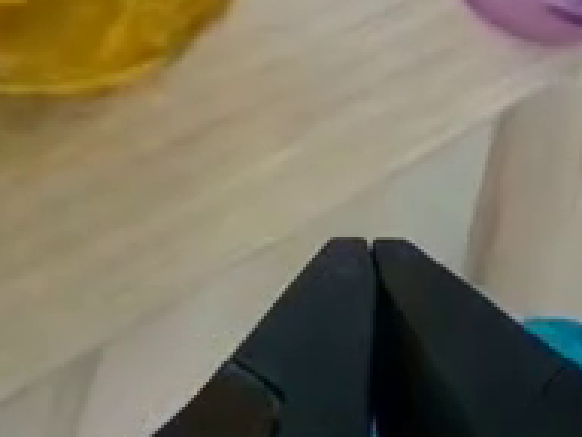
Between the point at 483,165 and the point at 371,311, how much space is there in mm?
313

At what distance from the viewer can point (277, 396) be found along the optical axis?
7.0cm

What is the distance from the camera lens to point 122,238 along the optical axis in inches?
7.25

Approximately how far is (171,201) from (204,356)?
160 millimetres

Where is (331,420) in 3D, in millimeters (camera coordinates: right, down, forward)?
(3, 13, 67)

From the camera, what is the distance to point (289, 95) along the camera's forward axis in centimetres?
19.9

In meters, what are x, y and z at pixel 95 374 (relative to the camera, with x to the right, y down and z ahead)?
(-0.063, 0.050, 0.325)

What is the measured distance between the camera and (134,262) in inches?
7.27

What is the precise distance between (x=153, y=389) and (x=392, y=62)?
16.6 cm

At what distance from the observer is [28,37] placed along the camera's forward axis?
0.103 metres

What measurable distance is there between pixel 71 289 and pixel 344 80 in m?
0.070

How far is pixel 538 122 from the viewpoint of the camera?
402mm

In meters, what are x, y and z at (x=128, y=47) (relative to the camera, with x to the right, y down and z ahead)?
(-0.018, -0.019, 0.109)

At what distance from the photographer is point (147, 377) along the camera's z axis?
13.04 inches

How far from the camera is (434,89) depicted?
0.697 ft

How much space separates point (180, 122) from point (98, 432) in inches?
6.50

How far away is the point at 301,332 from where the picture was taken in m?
0.081
